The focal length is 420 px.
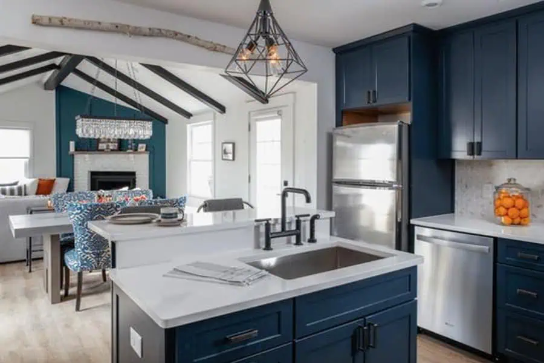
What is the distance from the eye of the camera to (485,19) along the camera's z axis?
3.13 meters

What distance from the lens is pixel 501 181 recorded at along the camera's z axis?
3.47 m

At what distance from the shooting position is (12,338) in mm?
3238

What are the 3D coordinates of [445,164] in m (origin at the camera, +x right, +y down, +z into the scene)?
(1.54, -0.15, 3.69)

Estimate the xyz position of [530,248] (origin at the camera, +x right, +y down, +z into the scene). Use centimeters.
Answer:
(166, 43, 268)

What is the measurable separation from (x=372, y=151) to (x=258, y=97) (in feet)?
8.48

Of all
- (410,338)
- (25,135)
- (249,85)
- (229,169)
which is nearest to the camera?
(410,338)

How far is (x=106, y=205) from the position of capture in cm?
370

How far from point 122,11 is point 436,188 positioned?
9.39 feet

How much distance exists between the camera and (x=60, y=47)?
2.72 m

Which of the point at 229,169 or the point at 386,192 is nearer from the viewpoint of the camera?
the point at 386,192

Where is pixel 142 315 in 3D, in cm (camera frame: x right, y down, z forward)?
(-47, 49, 151)

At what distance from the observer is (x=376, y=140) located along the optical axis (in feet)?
11.2

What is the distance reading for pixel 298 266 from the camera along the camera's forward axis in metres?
2.28

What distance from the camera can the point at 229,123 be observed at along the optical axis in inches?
263

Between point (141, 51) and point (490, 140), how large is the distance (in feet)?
8.79

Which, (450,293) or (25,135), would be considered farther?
(25,135)

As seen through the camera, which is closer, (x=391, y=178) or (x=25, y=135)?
(x=391, y=178)

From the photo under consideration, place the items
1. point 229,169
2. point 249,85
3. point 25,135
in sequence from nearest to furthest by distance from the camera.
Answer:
point 249,85 < point 229,169 < point 25,135

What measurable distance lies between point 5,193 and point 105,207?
5236 mm

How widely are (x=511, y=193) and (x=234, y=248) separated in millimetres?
2201

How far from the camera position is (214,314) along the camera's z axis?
1.38 metres

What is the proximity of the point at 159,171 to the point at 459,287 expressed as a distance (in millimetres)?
7591
